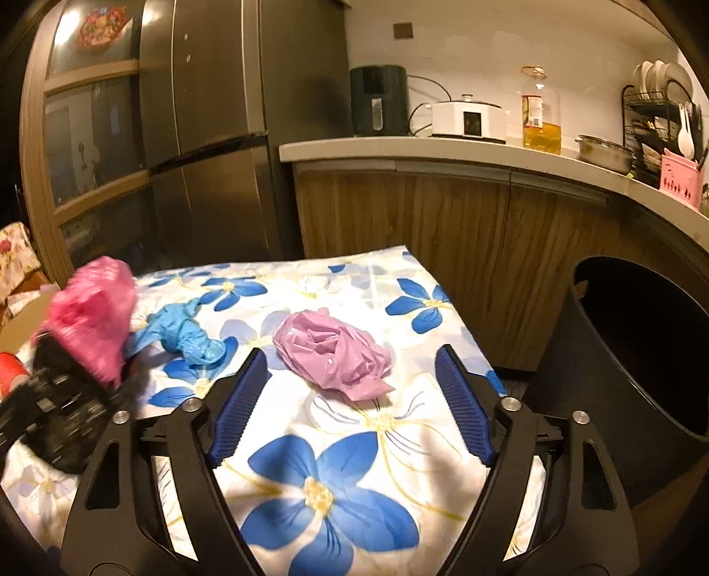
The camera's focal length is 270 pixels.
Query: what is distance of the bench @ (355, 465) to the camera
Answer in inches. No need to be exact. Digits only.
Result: 5
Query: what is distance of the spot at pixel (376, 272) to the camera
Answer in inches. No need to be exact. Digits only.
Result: 14
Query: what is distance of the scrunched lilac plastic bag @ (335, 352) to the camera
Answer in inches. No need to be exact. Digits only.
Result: 7
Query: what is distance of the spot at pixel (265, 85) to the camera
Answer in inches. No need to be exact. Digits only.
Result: 23
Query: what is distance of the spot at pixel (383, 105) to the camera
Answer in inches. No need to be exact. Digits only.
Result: 32
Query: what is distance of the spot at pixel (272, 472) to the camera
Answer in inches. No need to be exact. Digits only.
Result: 5
